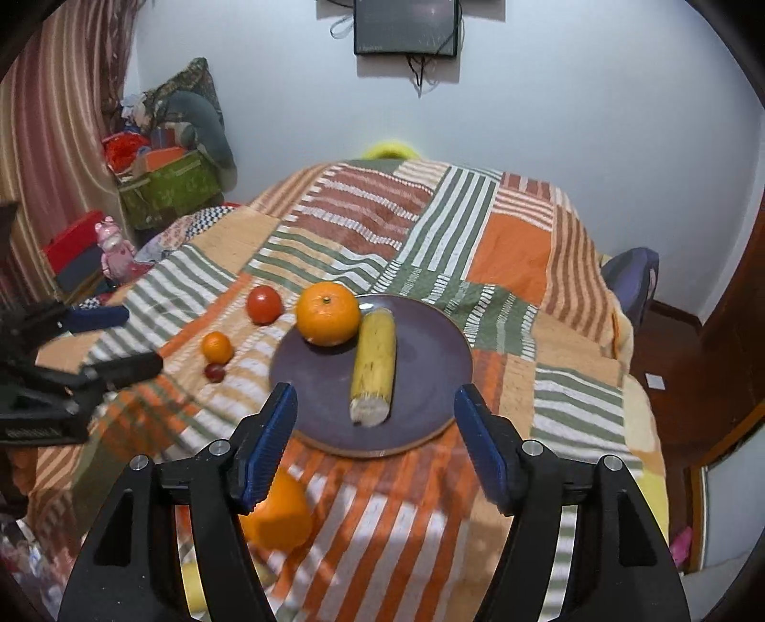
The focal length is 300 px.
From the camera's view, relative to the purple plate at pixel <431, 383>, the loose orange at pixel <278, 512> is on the left.
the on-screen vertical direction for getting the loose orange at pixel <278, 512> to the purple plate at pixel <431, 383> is up
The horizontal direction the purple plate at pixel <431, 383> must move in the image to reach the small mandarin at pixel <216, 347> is left.
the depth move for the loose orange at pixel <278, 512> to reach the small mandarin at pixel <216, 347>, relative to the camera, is farther
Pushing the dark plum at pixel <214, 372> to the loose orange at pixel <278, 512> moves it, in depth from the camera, closer
